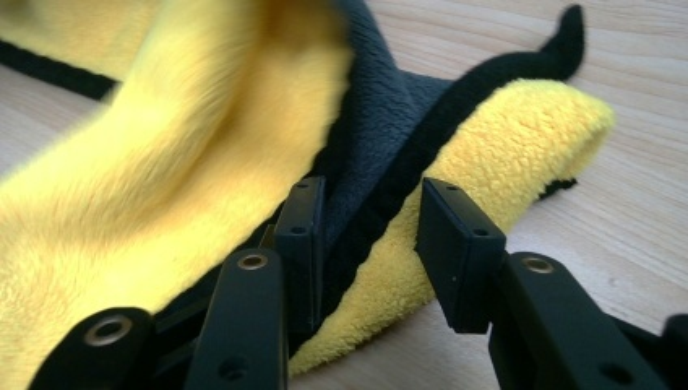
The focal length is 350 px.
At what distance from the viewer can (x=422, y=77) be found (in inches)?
5.33

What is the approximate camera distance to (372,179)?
0.104 metres

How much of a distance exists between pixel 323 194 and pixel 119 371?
0.060 metres

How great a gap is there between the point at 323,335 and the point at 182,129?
0.077m

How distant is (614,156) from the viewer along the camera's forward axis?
133 millimetres

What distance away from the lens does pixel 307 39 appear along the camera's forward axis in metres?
0.141

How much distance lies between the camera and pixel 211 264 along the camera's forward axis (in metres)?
0.096

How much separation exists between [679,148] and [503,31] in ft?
0.279

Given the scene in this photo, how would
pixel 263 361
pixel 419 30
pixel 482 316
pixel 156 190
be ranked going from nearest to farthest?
pixel 263 361 → pixel 482 316 → pixel 156 190 → pixel 419 30

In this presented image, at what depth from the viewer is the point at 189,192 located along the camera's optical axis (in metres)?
0.108

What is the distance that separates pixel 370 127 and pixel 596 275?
8.6cm

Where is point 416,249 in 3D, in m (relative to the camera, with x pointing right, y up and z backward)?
(0.020, -0.015, -0.095)

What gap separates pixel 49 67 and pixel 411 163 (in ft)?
0.510

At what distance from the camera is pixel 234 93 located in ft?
0.424

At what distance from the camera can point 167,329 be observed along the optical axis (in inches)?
2.32

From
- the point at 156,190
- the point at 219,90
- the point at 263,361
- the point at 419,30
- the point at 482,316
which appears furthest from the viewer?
the point at 419,30

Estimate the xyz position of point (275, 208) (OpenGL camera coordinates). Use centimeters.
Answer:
(-2.0, -0.4, -10.4)

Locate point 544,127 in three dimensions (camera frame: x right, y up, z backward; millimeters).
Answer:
(55, 18, -96)

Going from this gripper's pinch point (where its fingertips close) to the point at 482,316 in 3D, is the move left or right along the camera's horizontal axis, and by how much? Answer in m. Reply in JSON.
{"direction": "right", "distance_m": 0.020}

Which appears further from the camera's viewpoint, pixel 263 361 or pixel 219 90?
pixel 219 90

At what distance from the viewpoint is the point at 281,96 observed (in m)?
0.136

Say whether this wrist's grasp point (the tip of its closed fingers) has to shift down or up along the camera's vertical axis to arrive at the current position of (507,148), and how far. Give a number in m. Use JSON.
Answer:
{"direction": "up", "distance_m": 0.019}

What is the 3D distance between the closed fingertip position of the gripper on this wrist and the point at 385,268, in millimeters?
24

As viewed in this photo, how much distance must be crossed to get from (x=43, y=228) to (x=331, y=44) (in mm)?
112

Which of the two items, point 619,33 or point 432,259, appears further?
point 619,33

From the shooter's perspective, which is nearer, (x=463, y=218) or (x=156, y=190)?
(x=463, y=218)

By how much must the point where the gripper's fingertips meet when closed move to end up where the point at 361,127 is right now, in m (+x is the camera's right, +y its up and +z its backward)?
(-0.003, 0.028, -0.001)
